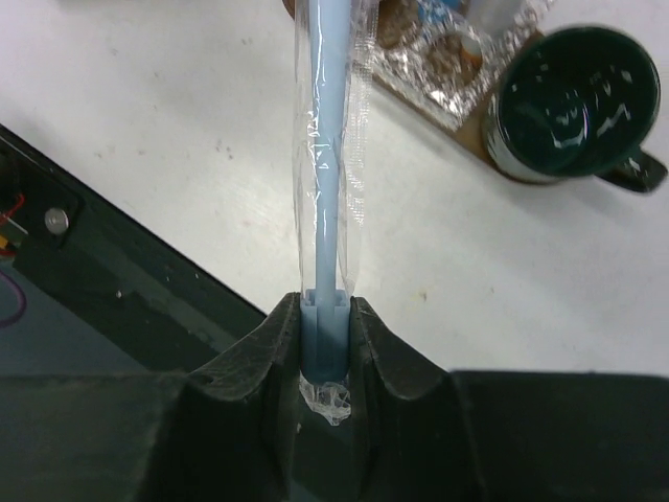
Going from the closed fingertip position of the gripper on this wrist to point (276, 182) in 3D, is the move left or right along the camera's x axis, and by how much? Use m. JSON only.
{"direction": "left", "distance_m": 0.051}

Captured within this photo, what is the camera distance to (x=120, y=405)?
1.23 inches

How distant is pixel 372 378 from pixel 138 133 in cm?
43.0

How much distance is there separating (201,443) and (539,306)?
384 mm

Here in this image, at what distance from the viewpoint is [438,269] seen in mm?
379

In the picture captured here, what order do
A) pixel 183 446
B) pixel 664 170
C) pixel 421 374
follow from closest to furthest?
1. pixel 183 446
2. pixel 421 374
3. pixel 664 170

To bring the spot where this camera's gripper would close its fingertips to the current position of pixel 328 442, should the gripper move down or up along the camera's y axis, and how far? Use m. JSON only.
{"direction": "down", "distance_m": 0.182}

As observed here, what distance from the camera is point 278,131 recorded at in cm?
39.2

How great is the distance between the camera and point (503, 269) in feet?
1.204

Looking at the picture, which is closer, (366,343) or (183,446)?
(183,446)

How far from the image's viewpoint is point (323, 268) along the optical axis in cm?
12.5

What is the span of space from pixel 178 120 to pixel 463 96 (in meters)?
0.287

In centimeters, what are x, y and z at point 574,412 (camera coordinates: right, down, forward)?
(1.9, 1.2, 3.1)

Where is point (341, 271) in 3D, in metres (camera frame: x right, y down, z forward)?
(0.003, 0.007, 0.128)

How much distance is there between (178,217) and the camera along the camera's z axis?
16.83 inches

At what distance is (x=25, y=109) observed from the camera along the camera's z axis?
17.65 inches

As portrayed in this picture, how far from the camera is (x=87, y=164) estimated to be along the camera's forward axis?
442mm

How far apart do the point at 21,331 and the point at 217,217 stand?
29.7 centimetres

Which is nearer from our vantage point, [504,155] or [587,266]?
[504,155]

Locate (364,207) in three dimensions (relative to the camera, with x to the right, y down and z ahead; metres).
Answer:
(0.030, -0.039, 0.385)

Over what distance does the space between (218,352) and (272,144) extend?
22.3 centimetres

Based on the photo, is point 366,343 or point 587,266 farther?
point 587,266

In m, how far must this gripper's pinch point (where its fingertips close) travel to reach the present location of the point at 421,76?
0.180

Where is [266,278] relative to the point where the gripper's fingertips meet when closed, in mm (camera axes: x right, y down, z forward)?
(-64, 11, 267)

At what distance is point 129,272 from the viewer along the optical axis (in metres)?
0.446

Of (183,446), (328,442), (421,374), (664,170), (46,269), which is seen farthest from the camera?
(46,269)
